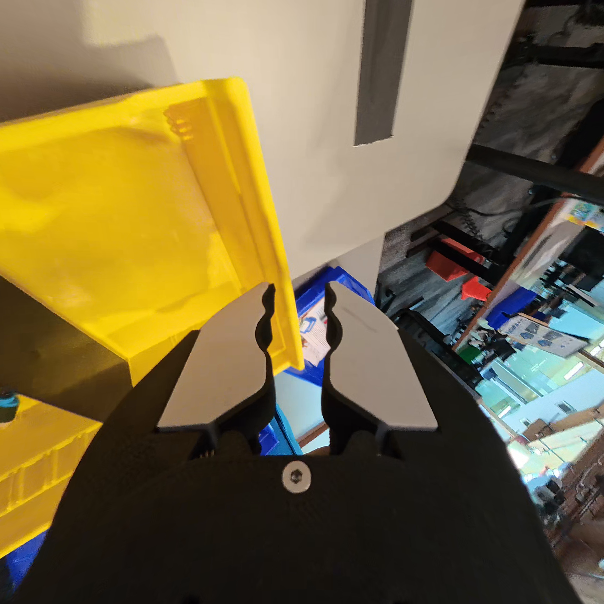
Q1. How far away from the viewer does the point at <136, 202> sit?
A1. about 169 mm

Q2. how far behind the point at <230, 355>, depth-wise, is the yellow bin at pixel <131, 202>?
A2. about 85 mm

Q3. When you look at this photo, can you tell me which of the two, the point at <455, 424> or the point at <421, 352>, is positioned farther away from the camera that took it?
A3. the point at <421, 352>

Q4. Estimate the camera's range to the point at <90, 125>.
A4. about 78 mm

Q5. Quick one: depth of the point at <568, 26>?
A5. about 1330 mm

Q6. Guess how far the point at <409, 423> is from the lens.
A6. about 63 mm

